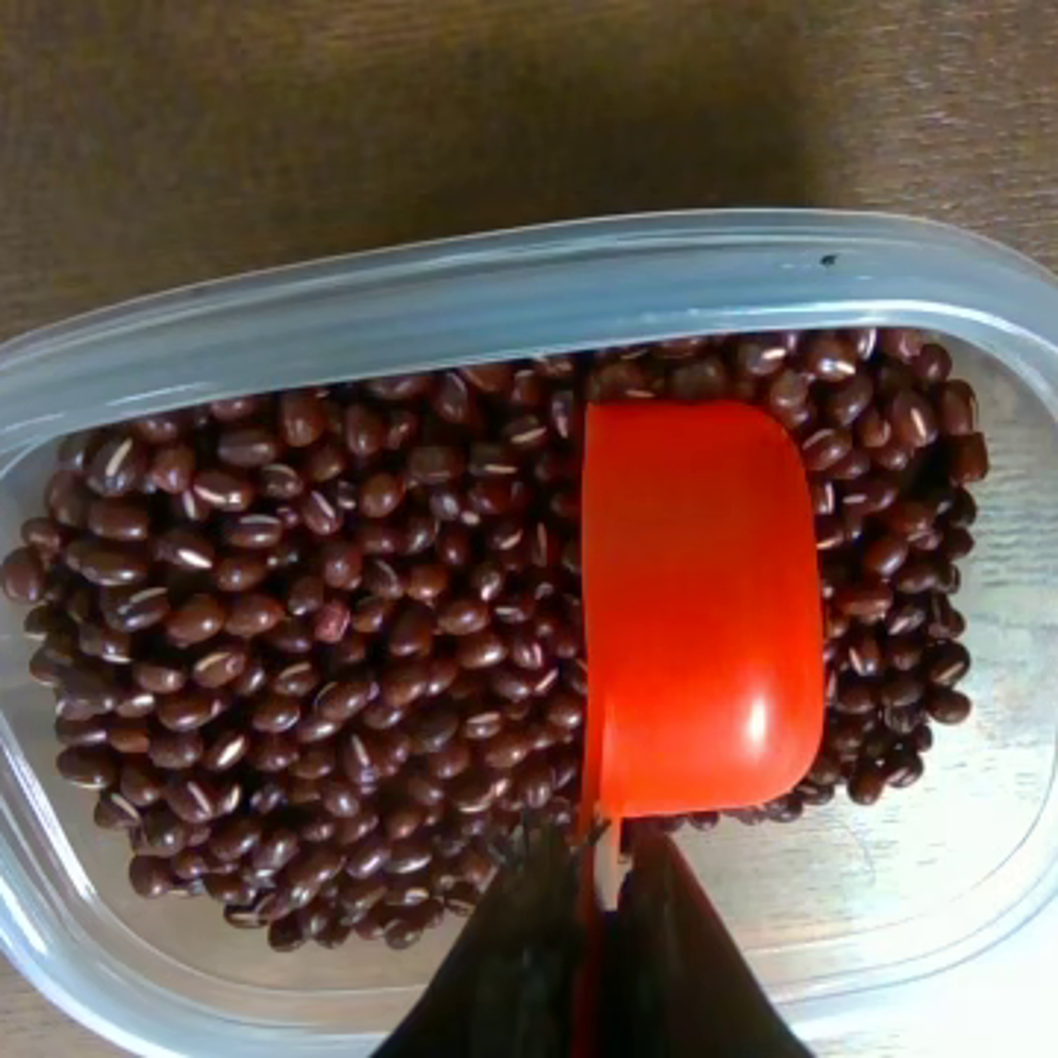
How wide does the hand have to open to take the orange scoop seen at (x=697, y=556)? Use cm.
Around 2.9 centimeters.

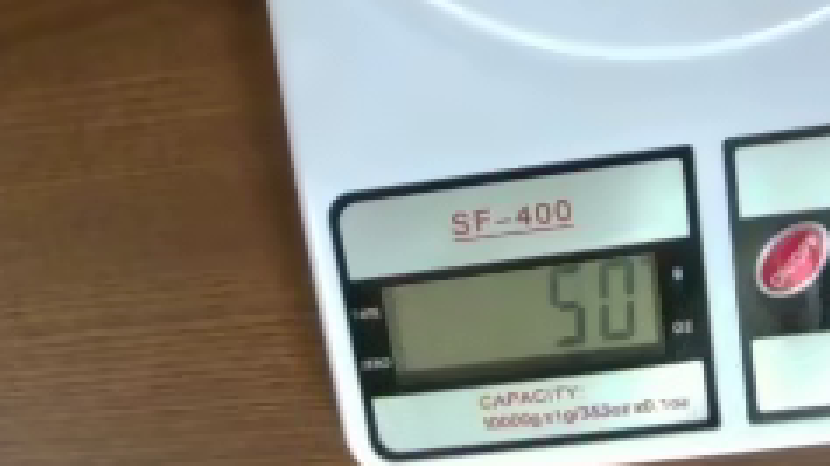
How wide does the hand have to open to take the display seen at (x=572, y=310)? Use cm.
Around 1.7 centimeters.

